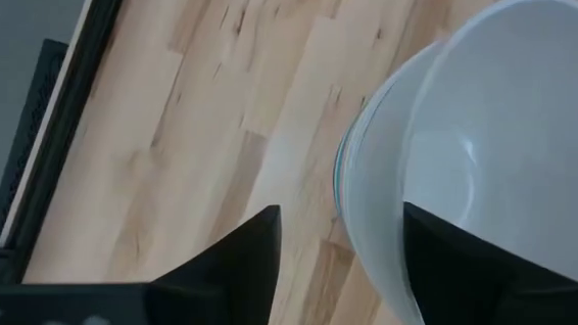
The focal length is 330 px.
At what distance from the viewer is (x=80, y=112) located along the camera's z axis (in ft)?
1.322

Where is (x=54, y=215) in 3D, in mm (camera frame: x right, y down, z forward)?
(-280, 63, 408)

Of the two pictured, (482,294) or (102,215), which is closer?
(482,294)

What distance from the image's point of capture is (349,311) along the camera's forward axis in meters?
0.356

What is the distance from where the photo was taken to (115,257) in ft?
1.299

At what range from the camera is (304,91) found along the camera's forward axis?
36.8cm

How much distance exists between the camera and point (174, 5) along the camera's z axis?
392 millimetres

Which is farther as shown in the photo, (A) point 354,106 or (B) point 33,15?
(B) point 33,15

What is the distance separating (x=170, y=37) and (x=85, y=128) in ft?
0.487

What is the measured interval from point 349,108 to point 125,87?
26.5cm

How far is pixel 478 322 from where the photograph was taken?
0.202 feet

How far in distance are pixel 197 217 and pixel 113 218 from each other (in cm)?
10.2

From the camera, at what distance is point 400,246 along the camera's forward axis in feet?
0.327

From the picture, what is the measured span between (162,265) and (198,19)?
286 mm

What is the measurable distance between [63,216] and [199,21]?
0.923 feet

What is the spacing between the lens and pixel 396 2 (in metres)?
0.355

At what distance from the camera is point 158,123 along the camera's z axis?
392 millimetres

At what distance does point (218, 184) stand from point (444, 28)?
30.4 cm

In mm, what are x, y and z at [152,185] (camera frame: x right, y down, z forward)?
(-157, 27, 391)

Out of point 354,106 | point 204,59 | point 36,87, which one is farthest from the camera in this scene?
point 36,87

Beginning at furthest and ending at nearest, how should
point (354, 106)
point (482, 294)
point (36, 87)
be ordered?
point (36, 87), point (354, 106), point (482, 294)

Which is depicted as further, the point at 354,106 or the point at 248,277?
the point at 354,106

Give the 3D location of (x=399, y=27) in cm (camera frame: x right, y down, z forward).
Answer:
(12.2, -14.8, 35.4)
